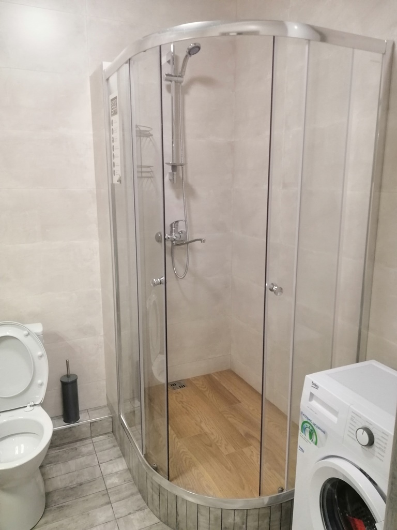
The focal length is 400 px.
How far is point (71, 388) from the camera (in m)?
2.35
